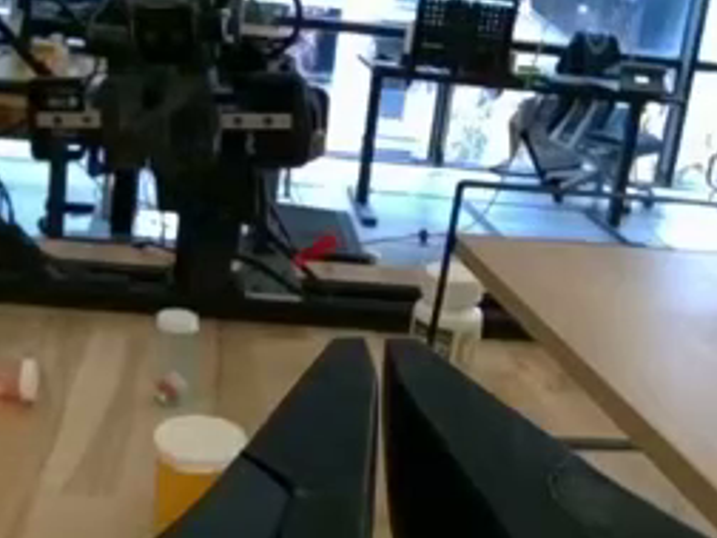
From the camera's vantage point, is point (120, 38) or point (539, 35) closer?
point (120, 38)

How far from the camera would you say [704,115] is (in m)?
4.620

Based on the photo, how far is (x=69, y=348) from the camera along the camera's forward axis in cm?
67.6

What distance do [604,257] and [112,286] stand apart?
40.1cm

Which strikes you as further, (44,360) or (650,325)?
(44,360)

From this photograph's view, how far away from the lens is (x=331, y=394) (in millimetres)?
89

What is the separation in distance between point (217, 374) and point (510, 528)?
617 millimetres

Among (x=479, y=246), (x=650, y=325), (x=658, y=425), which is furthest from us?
(x=479, y=246)

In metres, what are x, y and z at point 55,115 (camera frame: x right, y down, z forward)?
(-0.199, -0.101, 0.592)

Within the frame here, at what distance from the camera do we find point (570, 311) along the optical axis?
449 millimetres

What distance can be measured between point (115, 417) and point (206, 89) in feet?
0.707

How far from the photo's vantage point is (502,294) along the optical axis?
1.559ft

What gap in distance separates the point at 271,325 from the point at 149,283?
109 mm

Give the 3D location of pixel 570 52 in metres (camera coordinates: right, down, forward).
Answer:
(0.997, -1.027, 4.389)

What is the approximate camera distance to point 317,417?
3.27 inches

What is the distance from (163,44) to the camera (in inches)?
22.79

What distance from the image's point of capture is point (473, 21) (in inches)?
156.53

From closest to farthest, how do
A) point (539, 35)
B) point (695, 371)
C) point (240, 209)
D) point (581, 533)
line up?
point (581, 533) → point (695, 371) → point (240, 209) → point (539, 35)

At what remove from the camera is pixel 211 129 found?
57.5 cm

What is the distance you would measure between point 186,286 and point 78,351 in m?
0.120

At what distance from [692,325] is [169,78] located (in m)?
0.345

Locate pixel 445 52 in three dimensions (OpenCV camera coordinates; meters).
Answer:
(0.372, -0.942, 4.005)

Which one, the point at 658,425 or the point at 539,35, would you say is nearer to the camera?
the point at 658,425
